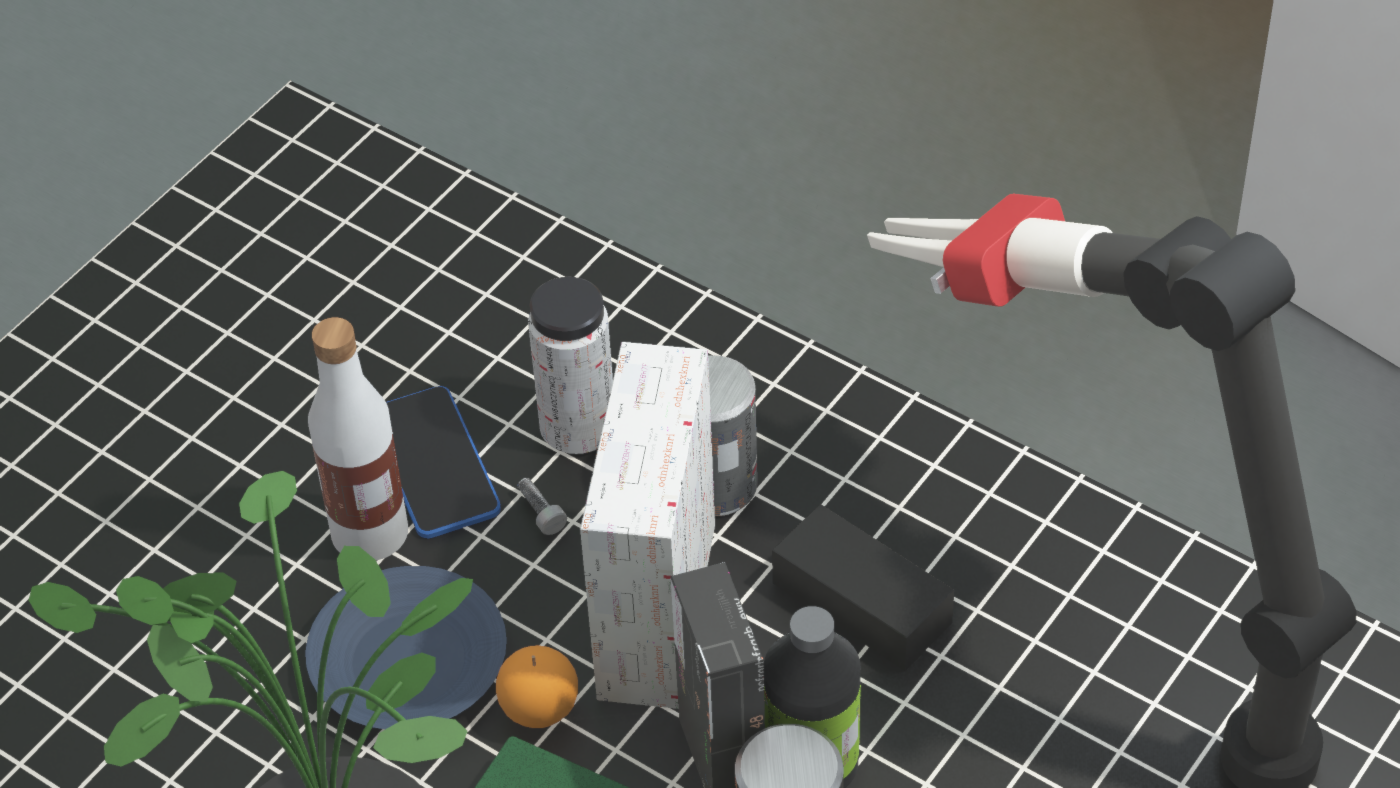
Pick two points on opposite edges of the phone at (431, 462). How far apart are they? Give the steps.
True size ~ 6.3 cm
Opposite edges: (399, 473), (474, 448)
Apparent size = sqrt((474 - 399)**2 + (473 - 448)**2) = 79 px
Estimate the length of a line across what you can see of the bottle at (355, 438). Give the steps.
True size ~ 5.9 cm
Opposite edges: (313, 446), (391, 432)
Apparent size = sqrt((391 - 313)**2 + (446 - 432)**2) = 79 px
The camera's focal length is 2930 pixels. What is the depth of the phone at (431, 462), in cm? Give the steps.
Distance from the camera = focal length * true size / apparent size = 2930 * 6.3 / 79 = 233.7 cm
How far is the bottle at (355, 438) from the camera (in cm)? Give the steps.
Distance from the camera = focal length * true size / apparent size = 2930 * 5.9 / 79 = 218.8 cm
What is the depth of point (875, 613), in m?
2.16
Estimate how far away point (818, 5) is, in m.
3.88
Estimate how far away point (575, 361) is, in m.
2.23
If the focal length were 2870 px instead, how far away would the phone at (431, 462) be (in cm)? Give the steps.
Distance from the camera = focal length * true size / apparent size = 2870 * 6.3 / 79 = 228.9 cm
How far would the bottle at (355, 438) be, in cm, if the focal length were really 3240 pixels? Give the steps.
Distance from the camera = focal length * true size / apparent size = 3240 * 5.9 / 79 = 242.0 cm
